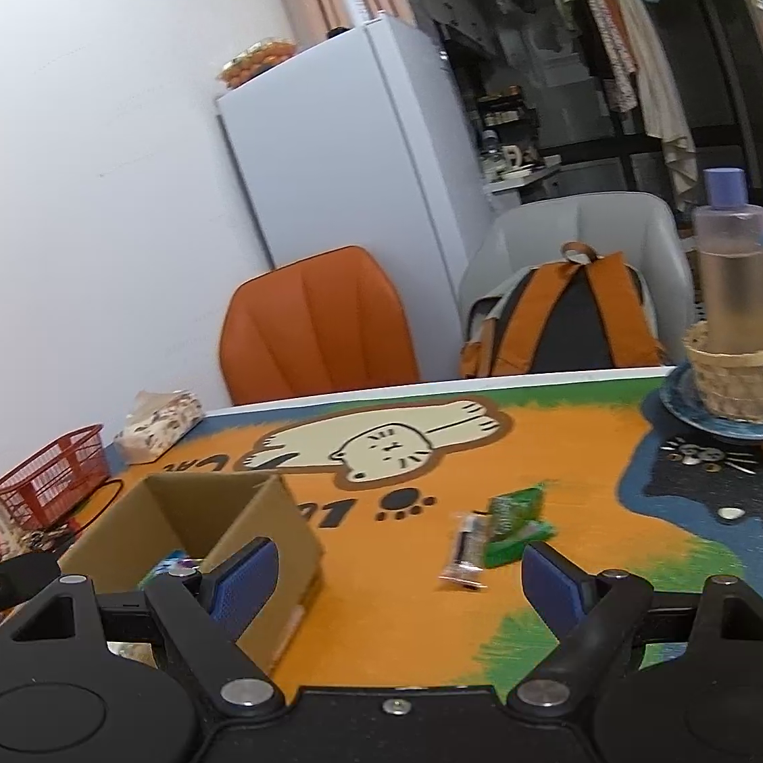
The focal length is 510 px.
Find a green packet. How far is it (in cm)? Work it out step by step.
Location: (504, 551)
Opposite edges: (484, 561), (553, 525)
Span in the image = sqrt((553 - 484)^2 + (561 - 525)^2) = 78 px
Real span ≈ 5.3 cm
Depth = focal length * real span / span in the image = 510 * 5.3 / 78 = 34.7 cm
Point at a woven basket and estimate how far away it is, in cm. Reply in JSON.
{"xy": [755, 386], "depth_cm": 31.8}
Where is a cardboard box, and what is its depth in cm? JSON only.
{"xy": [204, 515], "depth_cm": 38.8}
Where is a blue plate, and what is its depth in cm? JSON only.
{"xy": [680, 399], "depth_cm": 38.9}
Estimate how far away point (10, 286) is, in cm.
72.0
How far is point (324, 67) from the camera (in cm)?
98.9
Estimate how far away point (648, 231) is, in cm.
73.7
